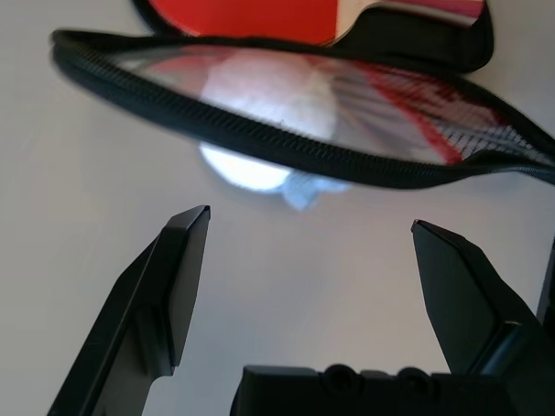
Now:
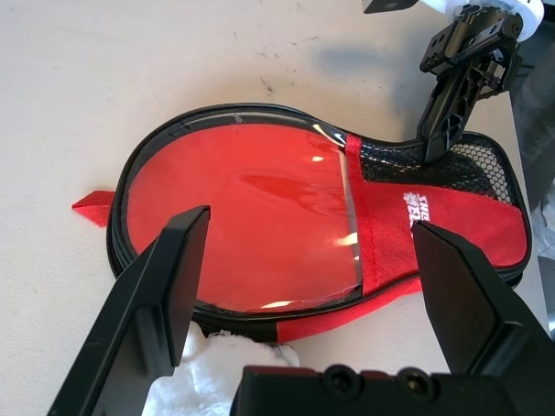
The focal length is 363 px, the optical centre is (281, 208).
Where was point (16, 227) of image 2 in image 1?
out of view
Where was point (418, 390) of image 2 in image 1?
on the gripper
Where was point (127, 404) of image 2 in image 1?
on the gripper
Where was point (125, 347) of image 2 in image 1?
on the gripper
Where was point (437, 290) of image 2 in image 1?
on the gripper
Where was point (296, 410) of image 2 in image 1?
on the gripper
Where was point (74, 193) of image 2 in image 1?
out of view
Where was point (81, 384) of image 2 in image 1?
on the gripper
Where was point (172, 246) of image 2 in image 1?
on the gripper
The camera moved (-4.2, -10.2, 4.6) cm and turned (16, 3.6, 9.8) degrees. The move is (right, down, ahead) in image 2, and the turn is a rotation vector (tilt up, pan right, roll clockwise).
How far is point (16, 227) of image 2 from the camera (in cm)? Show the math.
Same point in image 1: out of view, so can't triangulate
Depth by eye: about 24.8 cm
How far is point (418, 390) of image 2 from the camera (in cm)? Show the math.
Same point in image 1: it moves with the camera, so can't triangulate
Depth by eye: about 6.0 cm
